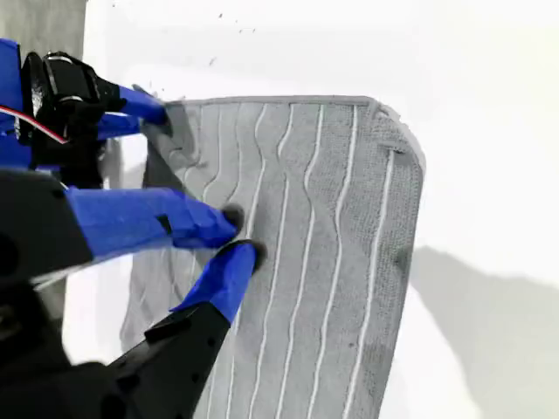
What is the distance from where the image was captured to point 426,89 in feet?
0.67

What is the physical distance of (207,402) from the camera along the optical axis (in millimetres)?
339

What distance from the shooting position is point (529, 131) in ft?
0.56

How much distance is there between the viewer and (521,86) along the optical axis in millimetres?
173

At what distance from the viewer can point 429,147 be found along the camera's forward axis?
0.20 metres

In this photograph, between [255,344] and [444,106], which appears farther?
[255,344]

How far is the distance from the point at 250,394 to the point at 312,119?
0.21m

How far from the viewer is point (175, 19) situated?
37.7 cm

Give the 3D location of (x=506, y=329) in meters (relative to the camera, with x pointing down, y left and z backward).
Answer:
(0.054, -0.101, -0.179)

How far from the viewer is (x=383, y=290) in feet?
0.72

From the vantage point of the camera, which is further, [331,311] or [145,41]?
[145,41]

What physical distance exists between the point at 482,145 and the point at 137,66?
1.231 feet

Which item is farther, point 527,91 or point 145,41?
point 145,41

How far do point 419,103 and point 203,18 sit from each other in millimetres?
225

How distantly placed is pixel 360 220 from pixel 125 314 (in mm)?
339

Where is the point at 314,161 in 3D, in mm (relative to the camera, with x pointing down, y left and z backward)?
(-30, -20, -251)

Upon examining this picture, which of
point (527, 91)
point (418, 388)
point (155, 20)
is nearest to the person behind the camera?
point (527, 91)

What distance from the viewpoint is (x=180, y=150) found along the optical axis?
376 mm

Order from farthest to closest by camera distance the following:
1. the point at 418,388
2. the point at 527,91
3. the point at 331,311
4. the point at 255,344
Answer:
1. the point at 255,344
2. the point at 331,311
3. the point at 418,388
4. the point at 527,91

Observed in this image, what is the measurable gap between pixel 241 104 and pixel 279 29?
6.2 centimetres

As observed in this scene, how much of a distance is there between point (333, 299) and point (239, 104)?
0.544 ft

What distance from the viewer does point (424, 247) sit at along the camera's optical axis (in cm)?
20.6

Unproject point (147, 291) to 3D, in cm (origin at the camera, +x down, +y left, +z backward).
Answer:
(8.7, 14.3, -41.8)
